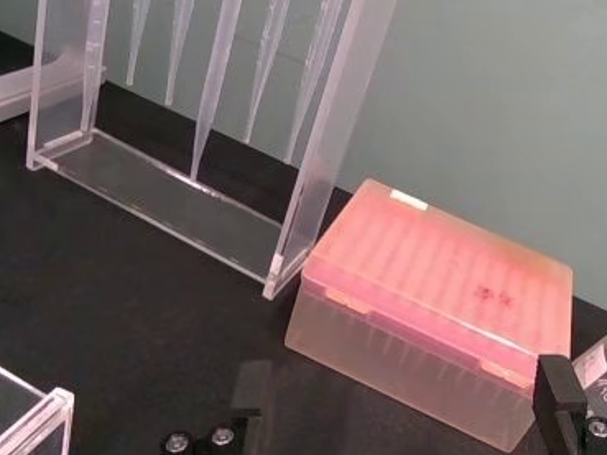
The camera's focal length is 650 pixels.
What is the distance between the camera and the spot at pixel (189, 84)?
About 79.4 cm
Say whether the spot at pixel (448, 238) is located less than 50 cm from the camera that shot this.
Yes
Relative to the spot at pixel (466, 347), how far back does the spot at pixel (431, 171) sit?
About 44.9 cm
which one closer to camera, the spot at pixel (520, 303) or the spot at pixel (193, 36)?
The spot at pixel (520, 303)
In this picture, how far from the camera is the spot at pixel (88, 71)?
About 33.9 cm
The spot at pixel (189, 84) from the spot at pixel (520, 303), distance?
About 60.1 cm
